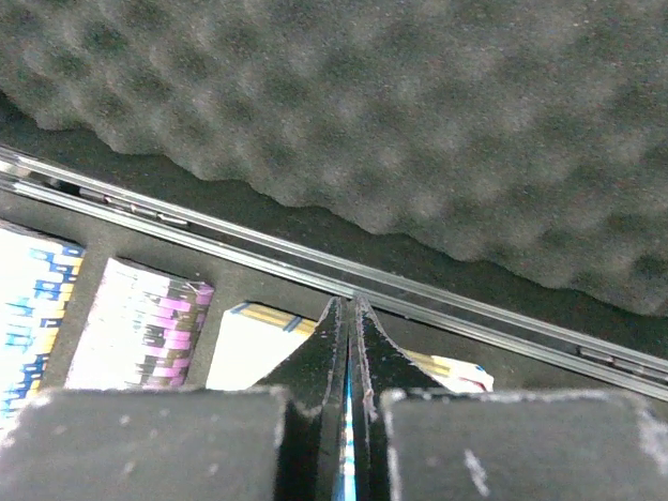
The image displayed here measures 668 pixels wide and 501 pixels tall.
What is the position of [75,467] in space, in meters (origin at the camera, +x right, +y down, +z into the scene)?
(-0.017, 0.015, 0.031)

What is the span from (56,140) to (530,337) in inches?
7.34

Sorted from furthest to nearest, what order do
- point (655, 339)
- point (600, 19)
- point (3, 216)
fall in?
point (3, 216)
point (655, 339)
point (600, 19)

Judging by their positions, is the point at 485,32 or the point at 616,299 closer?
the point at 485,32

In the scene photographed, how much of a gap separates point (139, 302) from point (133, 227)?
32 millimetres

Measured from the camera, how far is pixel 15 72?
170mm

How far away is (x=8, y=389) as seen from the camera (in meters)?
0.165

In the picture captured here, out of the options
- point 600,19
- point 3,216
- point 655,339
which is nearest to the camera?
point 600,19

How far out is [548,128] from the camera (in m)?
0.134

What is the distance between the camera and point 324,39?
0.449 ft

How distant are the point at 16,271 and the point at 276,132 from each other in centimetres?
10.1

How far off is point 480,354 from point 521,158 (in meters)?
0.069

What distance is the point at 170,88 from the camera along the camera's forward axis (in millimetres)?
160

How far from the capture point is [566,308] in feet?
0.515

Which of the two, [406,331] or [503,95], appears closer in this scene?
[503,95]

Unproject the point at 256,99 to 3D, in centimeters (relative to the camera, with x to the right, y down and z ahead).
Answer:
(-2.5, -5.0, 15.3)

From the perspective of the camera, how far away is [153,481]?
0.101 ft

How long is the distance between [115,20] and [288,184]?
0.075m

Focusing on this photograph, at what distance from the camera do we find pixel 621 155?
13.3cm

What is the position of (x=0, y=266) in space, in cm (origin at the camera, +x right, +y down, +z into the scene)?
(-11.3, 0.5, 16.1)

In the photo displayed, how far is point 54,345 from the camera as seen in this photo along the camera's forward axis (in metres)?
0.172

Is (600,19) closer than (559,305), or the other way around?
(600,19)

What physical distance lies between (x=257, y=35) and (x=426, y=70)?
0.172 ft
